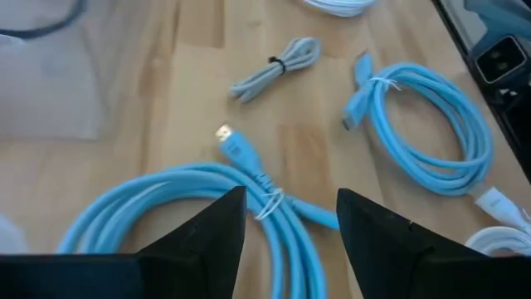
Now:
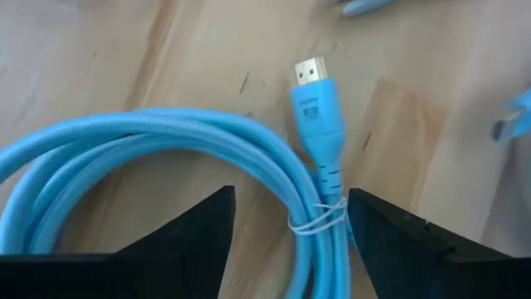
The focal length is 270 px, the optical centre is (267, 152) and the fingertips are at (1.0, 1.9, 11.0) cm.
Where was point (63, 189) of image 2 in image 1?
[115, 231]
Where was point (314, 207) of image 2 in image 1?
[263, 197]
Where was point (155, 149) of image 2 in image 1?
[164, 194]
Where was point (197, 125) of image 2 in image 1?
[187, 171]
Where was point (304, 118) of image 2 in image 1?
[233, 155]
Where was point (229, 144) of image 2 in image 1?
[209, 177]
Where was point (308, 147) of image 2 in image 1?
[244, 168]
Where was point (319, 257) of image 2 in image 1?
[281, 228]
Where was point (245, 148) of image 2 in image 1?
[218, 178]
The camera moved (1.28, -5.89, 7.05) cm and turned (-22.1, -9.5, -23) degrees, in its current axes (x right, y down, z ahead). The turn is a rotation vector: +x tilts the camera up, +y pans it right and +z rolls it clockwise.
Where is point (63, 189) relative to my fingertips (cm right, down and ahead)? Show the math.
Match in image 1: (115, 231)
Lens distortion: small
With the camera's turn undone = (115, 231) rotated by (22.1, 9.5, 23) degrees = (171, 73)
Shift in y = 73 - 189 = -116 px
Pixels from centre = 73 - 152 = -79 px
Depth = (focal length * move down - pixels from centre * move ahead) / shift = (270 * (-5.89) - (-79) * 7.05) / (-116) = (-1590.3 - (-556.95)) / (-116) = -1033.35 / (-116) = 8.9 cm
Right of the camera = (x - centre x) * depth / focal length = (63 - 267) * 8.9 / 270 = -6.7 cm
Down from the camera = (y - centre y) * depth / focal length = (189 - 152) * 8.9 / 270 = 1.2 cm
Offset = (right, down, depth) - fingertips = (-6.7, 1.2, 8.9) - (1.0, 1.9, 11.0) = (-7.7, -0.7, -2.1) cm
Would the fingertips close on that exact spot? no
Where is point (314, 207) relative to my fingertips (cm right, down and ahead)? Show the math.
Match in image 1: (263, 197)
Lens distortion: small
With the camera's turn undone = (263, 197) rotated by (22.1, 9.5, 23) degrees = (311, 98)
Shift in y = 98 - 207 = -109 px
Pixels from centre = 98 - 152 = -54 px
Depth = (focal length * move down - pixels from centre * move ahead) / shift = (270 * (-5.89) - (-54) * 7.05) / (-109) = (-1590.3 - (-380.7)) / (-109) = -1209.6 / (-109) = 11.1 cm
Right of the camera = (x - centre x) * depth / focal length = (314 - 267) * 11.1 / 270 = 1.9 cm
Down from the camera = (y - centre y) * depth / focal length = (207 - 152) * 11.1 / 270 = 2.3 cm
Offset = (right, down, depth) - fingertips = (1.9, 2.3, 11.1) - (1.0, 1.9, 11.0) = (0.9, 0.4, 0.1) cm
Would the fingertips close on that exact spot? yes
